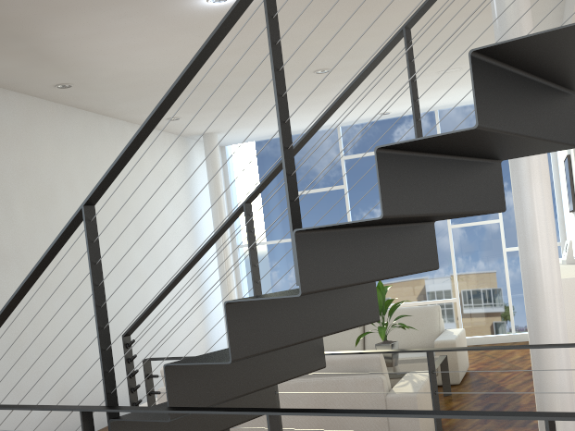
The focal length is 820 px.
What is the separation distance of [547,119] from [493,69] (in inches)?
17.0

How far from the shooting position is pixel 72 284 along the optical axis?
18.9ft

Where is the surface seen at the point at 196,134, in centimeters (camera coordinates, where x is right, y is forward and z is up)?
(-90, 811, 80)

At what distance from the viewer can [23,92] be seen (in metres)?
5.47

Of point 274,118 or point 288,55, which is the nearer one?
point 288,55

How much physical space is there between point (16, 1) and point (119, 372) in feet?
10.9

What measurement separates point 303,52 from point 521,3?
2.19 metres

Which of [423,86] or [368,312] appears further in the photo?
[423,86]

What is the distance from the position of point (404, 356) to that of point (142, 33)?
3235 millimetres

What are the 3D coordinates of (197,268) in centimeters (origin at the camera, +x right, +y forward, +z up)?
(-89, 804, -52)

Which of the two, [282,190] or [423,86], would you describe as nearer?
[423,86]

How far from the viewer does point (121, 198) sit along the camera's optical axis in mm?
6681

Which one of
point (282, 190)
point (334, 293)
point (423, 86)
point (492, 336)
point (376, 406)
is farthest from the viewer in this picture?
point (282, 190)

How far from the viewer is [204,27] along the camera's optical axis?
457 cm

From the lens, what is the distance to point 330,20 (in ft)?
15.7

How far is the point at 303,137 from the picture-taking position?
3078mm

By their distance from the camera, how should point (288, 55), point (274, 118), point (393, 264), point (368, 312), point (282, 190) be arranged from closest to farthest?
point (393, 264), point (368, 312), point (288, 55), point (274, 118), point (282, 190)

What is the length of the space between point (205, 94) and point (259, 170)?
9.27 feet

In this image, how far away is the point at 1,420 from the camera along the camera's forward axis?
4.75 m

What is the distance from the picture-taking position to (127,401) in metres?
6.29

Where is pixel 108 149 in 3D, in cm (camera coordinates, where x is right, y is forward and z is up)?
(-144, 658, 54)

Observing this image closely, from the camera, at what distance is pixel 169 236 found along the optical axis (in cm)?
751

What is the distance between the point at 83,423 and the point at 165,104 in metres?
0.99
